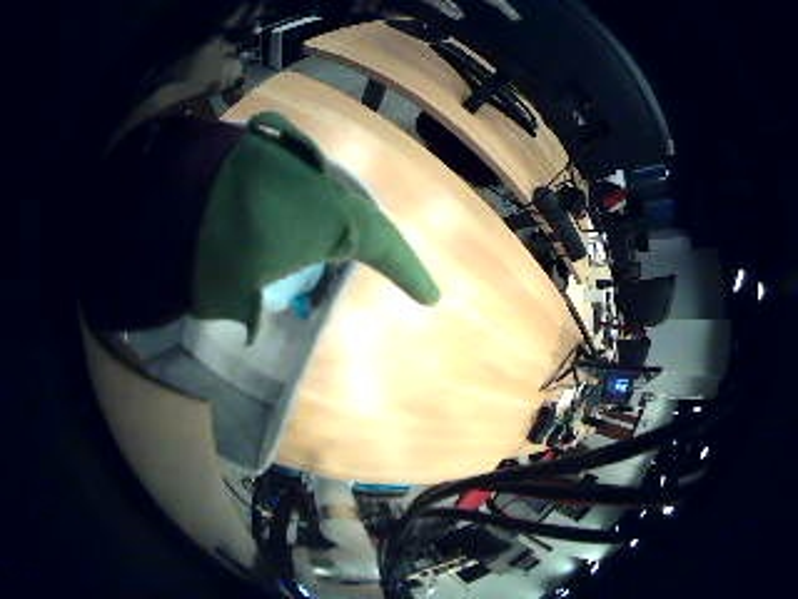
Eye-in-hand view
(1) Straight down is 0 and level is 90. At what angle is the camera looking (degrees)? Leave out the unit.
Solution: 20
